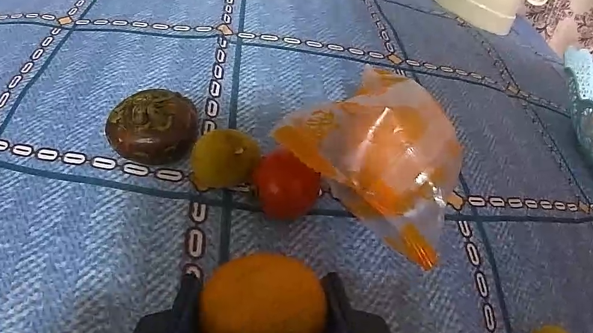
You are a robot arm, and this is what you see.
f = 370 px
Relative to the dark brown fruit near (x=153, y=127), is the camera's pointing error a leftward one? No.
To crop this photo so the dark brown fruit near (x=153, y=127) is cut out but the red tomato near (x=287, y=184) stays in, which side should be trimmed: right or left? Left.
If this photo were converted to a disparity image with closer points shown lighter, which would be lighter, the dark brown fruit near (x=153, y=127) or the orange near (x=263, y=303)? The orange.
